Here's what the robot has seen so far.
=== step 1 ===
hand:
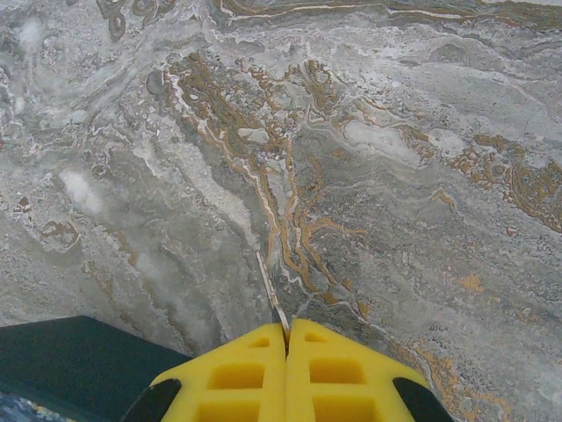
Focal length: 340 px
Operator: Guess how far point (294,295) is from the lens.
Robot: 157 mm
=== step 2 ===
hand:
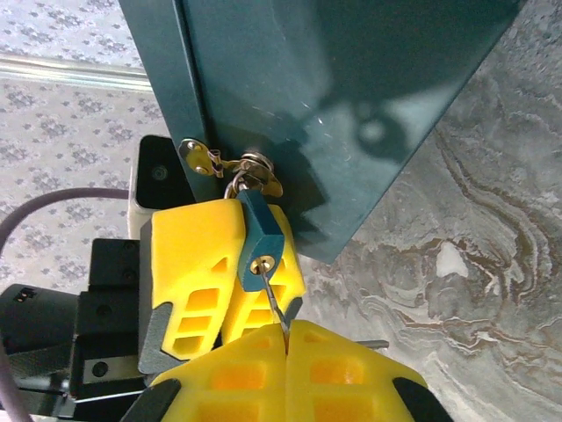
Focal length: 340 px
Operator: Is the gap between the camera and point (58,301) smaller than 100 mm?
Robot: no
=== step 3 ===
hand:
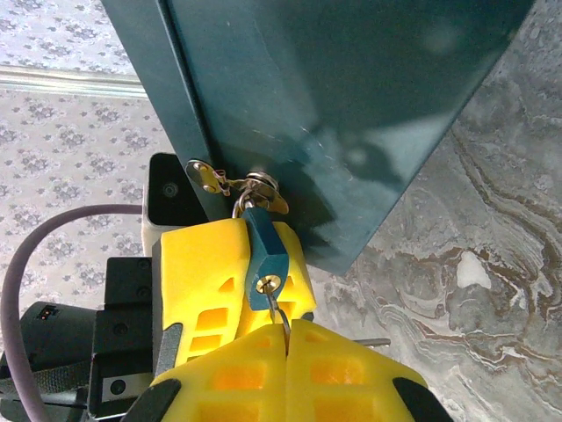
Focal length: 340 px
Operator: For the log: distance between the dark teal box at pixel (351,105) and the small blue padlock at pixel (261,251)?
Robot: 50 mm
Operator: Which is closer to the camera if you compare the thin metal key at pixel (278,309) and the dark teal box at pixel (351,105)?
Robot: the dark teal box
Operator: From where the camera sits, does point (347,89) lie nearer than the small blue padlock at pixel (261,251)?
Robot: yes
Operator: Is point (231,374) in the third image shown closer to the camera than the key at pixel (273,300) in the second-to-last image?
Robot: yes
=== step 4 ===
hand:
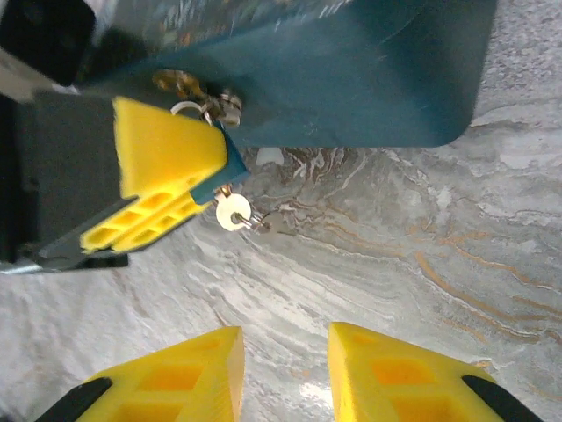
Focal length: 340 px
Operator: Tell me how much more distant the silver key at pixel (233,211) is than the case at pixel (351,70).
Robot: 42 mm
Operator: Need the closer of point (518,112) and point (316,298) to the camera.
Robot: point (518,112)
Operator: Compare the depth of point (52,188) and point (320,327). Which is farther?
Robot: point (320,327)
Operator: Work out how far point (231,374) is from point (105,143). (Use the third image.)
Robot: 780 mm
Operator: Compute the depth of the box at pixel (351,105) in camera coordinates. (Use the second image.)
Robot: 79 mm
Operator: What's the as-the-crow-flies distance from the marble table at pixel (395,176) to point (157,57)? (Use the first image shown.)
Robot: 146 mm
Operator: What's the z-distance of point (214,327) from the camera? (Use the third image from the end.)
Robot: 124 mm
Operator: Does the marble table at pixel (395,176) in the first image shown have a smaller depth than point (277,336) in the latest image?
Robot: yes
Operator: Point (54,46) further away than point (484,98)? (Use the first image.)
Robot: yes
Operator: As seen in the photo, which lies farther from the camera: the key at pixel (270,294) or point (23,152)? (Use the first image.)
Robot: point (23,152)
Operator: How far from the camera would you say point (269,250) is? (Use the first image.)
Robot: 163 mm
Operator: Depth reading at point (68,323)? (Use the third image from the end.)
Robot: 201 mm
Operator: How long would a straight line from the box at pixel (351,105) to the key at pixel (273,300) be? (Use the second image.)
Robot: 62 mm
